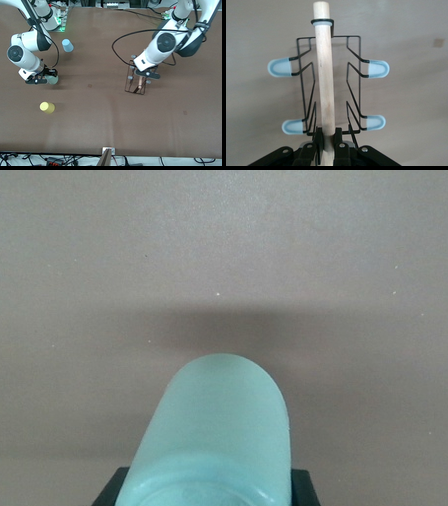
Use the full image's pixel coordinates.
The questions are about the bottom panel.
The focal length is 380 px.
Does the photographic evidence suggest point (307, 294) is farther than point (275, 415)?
Yes

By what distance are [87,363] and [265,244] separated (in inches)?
5.86

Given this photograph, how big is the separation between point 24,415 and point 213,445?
0.734 ft

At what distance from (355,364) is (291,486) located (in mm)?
155

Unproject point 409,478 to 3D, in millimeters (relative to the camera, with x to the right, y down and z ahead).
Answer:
(138, 105, 275)

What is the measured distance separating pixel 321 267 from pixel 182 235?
0.307ft

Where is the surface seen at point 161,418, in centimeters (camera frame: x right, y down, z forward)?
(-2.3, 3.0, 14.3)

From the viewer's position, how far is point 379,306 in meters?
0.25

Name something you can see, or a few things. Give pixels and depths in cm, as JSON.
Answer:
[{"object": "pale green cup", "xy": [210, 467], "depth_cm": 10.9}]

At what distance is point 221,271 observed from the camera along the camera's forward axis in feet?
0.84

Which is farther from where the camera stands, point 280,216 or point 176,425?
point 280,216

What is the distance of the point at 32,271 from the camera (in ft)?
0.87

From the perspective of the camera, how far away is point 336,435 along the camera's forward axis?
272 millimetres

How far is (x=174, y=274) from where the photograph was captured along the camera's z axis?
0.26 metres

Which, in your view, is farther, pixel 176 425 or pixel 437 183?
pixel 437 183

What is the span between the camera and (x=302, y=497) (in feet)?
0.42

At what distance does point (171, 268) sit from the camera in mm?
257

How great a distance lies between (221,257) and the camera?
254 millimetres
